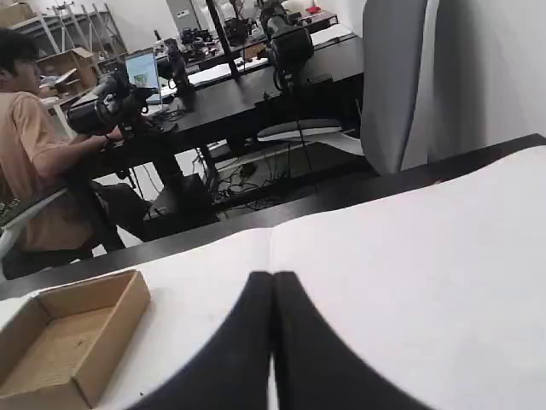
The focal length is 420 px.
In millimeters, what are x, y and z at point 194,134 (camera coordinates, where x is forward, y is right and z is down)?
(1393, -266, -174)

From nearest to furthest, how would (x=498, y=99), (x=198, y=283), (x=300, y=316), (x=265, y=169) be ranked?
(x=300, y=316) → (x=198, y=283) → (x=498, y=99) → (x=265, y=169)

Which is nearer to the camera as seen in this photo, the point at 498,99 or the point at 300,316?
the point at 300,316

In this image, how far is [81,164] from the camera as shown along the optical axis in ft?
4.690

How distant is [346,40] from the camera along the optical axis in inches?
78.87

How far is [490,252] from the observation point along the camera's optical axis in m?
0.406

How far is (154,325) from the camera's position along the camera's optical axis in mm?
463

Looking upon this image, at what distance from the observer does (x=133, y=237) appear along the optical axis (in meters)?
1.800

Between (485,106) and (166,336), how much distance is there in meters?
0.636

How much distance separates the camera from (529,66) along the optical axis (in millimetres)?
567

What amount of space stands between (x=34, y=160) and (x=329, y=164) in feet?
4.782

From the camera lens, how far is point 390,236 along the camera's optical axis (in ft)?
1.567

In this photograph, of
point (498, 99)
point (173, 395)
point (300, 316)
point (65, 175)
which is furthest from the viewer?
point (65, 175)

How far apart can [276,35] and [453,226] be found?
73.9 cm

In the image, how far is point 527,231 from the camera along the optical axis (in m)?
0.416

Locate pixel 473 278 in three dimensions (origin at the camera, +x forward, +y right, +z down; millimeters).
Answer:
(381, 181, 83)

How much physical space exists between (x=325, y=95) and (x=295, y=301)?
1.257 meters

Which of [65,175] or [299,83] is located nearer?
[299,83]

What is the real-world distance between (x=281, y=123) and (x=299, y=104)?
0.088 m

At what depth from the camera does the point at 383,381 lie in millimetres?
69

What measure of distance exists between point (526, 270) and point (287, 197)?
195.9 cm

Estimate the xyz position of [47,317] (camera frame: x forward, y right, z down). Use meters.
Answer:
(0.537, -0.288, 0.166)

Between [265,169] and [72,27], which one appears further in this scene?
[72,27]
